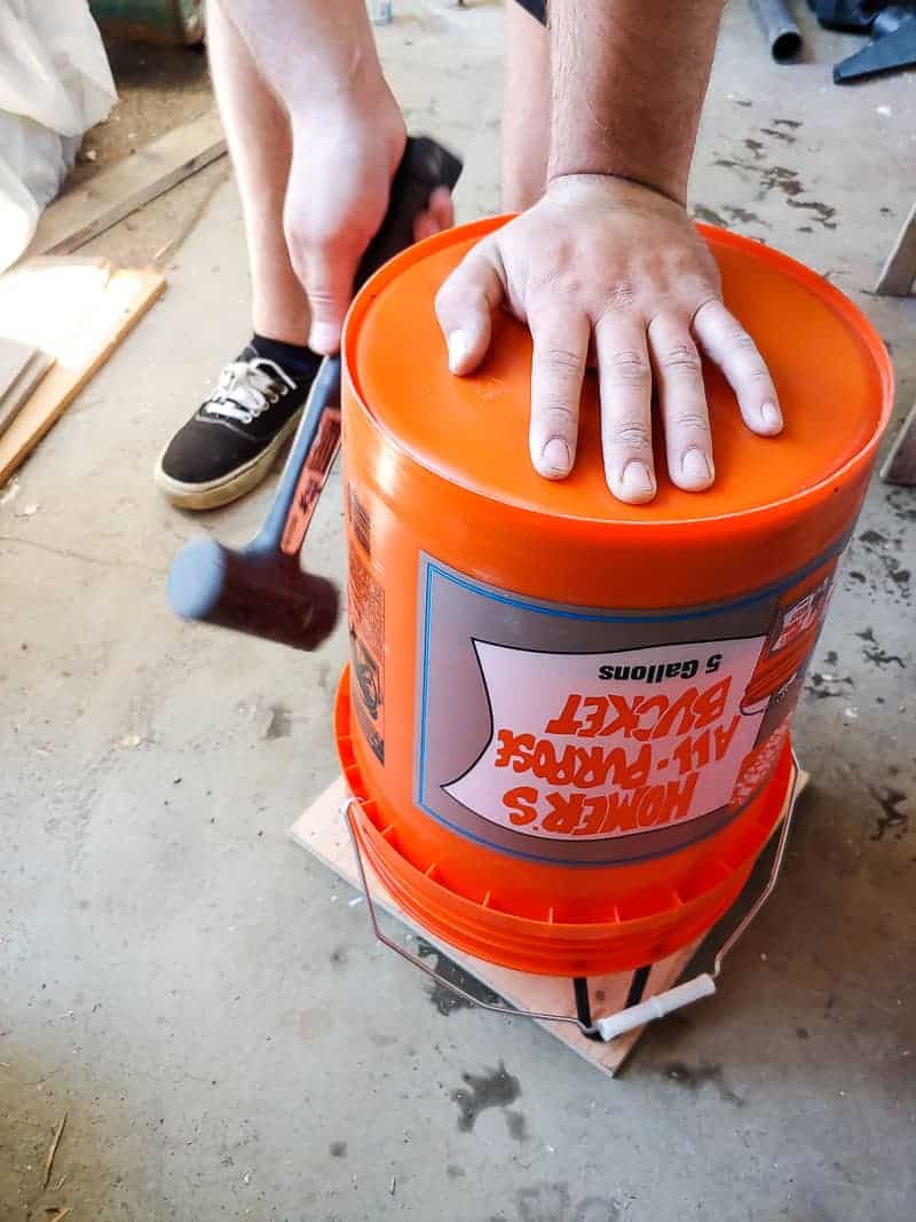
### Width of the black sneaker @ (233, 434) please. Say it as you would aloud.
Eighty-seven millimetres

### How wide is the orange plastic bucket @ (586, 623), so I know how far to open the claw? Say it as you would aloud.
Two hundred forty-eight millimetres

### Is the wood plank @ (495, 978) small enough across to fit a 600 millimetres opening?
Yes

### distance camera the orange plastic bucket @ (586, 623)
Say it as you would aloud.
Six hundred eighty-six millimetres

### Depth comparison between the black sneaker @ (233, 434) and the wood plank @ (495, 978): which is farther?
The black sneaker

